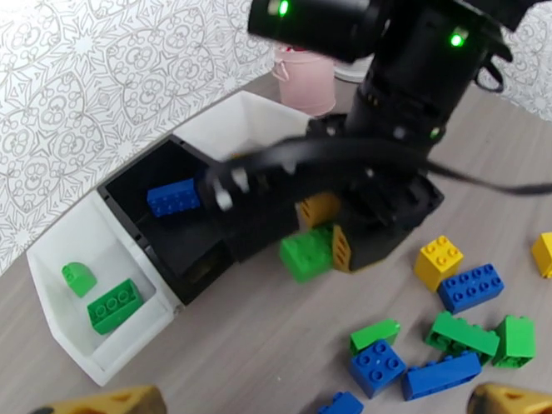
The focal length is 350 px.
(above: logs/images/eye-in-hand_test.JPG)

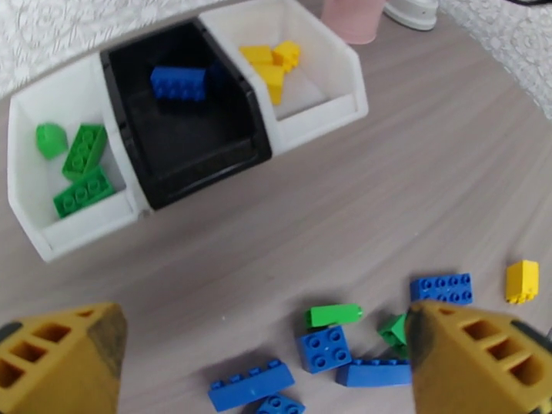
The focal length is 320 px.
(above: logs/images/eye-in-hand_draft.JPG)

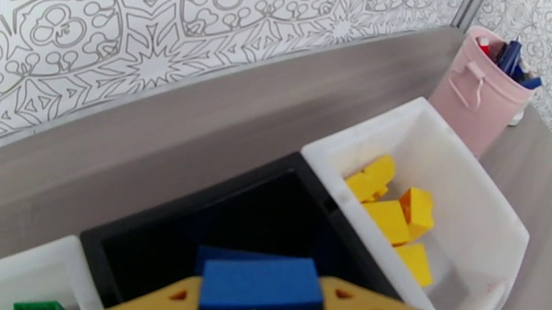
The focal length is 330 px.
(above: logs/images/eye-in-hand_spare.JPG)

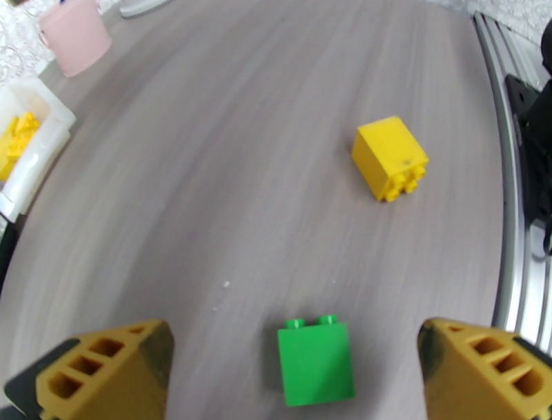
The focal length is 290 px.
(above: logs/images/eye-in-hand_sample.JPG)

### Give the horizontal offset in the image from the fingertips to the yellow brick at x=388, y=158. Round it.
Right: 5 cm.

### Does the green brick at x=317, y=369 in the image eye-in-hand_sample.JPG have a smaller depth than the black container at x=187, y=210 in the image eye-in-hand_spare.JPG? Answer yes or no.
Yes.

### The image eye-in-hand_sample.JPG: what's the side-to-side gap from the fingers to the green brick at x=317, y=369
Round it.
Right: 1 cm.

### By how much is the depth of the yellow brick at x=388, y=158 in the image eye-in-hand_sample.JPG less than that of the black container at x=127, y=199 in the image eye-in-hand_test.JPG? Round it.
23 cm.

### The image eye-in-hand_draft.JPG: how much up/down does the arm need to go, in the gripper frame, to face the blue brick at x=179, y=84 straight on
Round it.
Up: 1 cm.

